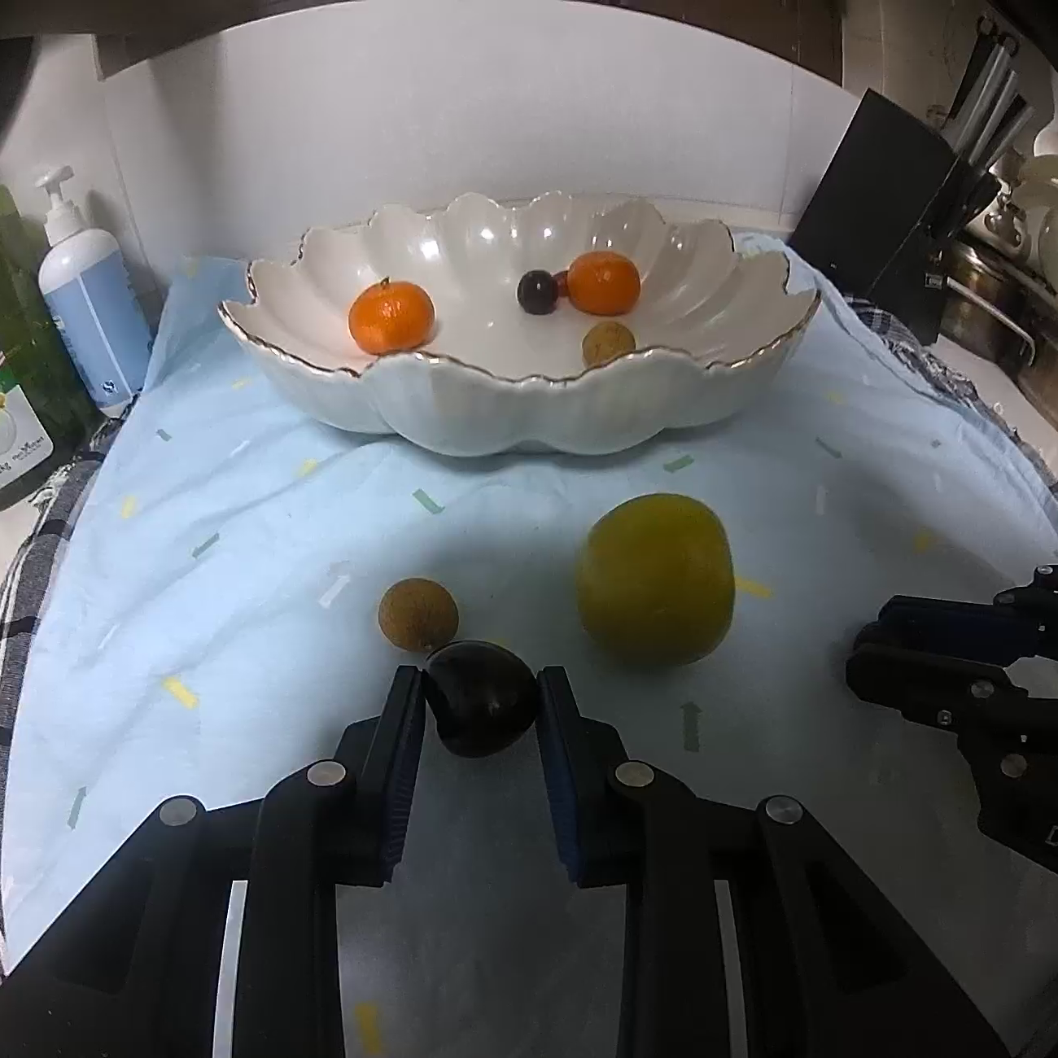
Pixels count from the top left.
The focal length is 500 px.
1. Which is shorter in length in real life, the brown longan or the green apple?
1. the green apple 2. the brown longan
2. the brown longan
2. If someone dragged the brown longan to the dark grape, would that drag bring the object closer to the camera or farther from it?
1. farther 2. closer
1. farther
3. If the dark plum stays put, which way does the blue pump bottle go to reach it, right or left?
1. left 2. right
2. right
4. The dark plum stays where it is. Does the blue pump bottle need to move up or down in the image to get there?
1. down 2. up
1. down
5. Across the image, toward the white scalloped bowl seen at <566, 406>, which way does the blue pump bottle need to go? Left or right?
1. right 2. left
1. right
